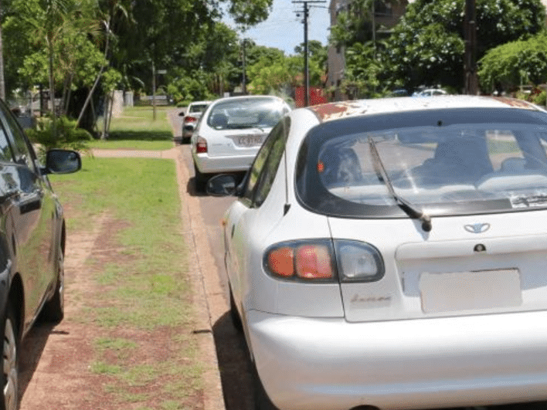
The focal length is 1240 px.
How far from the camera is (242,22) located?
4614cm

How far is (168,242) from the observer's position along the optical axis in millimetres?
12449

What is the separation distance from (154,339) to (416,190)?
2917 millimetres

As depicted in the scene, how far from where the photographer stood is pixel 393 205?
5.13 metres

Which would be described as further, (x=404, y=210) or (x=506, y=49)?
(x=506, y=49)

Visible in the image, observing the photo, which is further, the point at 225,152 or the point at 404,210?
the point at 225,152

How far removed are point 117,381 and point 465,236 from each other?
2379 mm

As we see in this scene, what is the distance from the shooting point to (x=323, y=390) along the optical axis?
4926 millimetres

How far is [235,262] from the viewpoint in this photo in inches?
265

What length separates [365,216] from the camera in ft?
16.7

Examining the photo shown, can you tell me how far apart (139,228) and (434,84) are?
58.7 m

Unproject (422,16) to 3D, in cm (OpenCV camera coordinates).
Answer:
(835, -1063, 7179)

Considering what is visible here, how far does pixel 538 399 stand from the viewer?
16.8ft

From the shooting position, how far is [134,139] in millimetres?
41718

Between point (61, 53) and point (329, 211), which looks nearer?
point (329, 211)

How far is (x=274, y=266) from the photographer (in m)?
5.14

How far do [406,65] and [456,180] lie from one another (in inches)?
2594

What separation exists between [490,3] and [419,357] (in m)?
71.8

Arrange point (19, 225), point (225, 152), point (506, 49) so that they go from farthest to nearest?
point (506, 49) → point (225, 152) → point (19, 225)

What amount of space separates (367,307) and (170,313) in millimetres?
3766

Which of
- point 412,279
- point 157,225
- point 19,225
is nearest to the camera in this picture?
point 412,279

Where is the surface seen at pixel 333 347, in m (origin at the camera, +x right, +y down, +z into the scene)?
(0.23, 0.56, 4.91)

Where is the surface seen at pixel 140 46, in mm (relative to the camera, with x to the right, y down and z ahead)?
(-4738, -5645, 44005)
